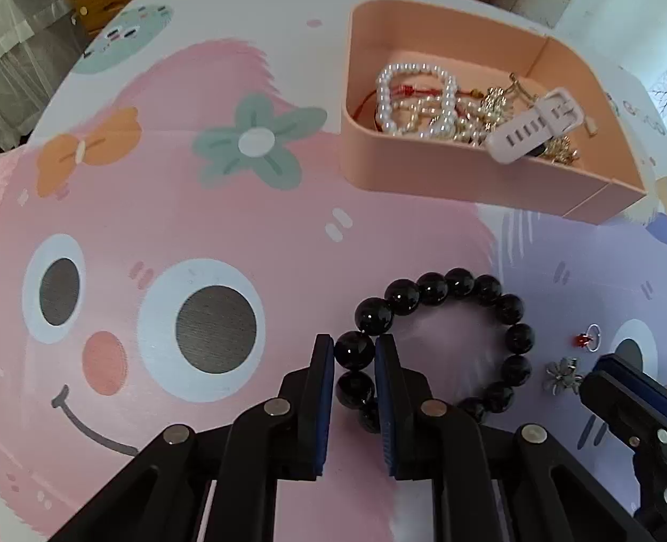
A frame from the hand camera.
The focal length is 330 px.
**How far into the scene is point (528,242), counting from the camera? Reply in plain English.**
Point (528,242) has a depth from the camera of 15.9 cm.

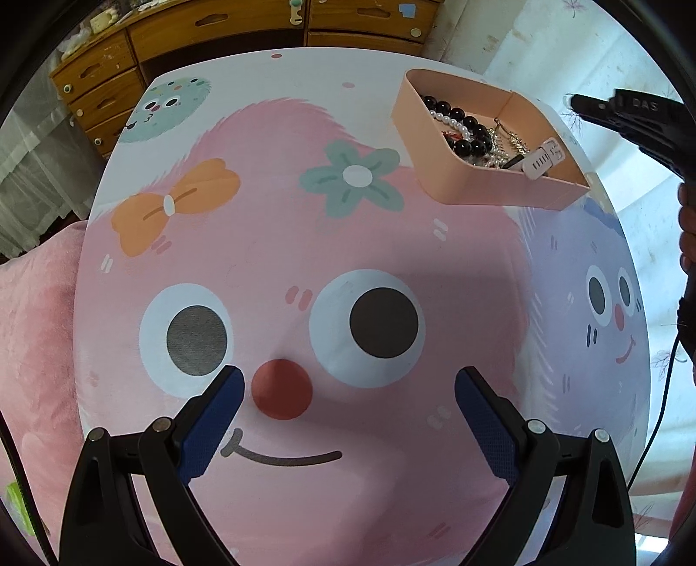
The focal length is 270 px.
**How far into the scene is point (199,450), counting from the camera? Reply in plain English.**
Point (199,450) has a depth from the camera of 6.7 cm.

